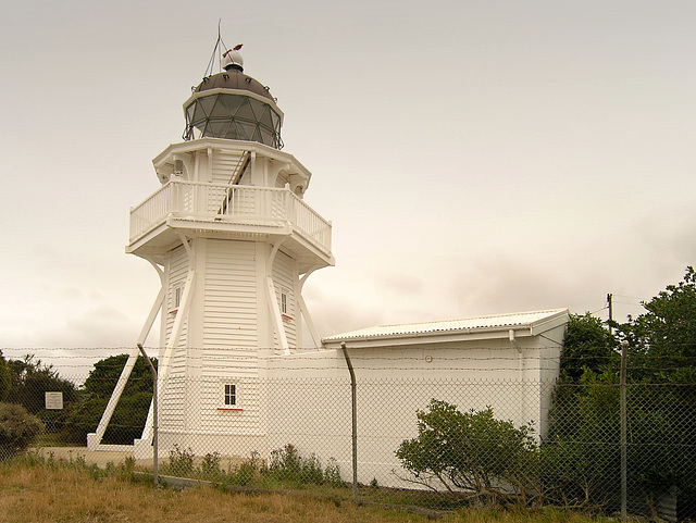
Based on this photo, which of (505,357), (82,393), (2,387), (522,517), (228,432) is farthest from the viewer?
(82,393)

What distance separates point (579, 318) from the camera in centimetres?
1360

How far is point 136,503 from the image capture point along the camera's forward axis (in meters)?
8.66

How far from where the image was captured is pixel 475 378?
10602 mm

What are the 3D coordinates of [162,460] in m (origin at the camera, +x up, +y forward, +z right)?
(-4.54, 13.70, -4.23)

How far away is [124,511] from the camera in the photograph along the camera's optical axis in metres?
8.36

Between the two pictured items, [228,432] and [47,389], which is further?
[47,389]

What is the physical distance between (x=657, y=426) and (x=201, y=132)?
14987 mm

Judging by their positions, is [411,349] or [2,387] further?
[2,387]

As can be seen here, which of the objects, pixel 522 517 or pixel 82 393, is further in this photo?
pixel 82 393

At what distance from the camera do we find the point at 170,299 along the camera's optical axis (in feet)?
58.1

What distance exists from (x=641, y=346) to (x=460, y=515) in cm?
491

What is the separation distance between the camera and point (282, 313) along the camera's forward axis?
17.8m

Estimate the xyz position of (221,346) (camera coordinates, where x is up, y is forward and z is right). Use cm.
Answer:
(-231, 1633, -345)

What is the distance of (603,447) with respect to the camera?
334 inches

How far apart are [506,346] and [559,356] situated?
225 cm

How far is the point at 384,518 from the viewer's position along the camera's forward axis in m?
8.10

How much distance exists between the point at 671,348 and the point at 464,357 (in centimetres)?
334

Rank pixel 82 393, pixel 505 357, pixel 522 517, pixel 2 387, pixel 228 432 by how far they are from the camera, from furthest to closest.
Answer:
pixel 82 393
pixel 2 387
pixel 228 432
pixel 505 357
pixel 522 517

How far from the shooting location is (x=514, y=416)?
33.1 ft

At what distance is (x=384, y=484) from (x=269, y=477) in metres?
2.16

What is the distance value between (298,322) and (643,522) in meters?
12.4

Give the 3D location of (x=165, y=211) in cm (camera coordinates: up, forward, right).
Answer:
(134, 1605, -487)
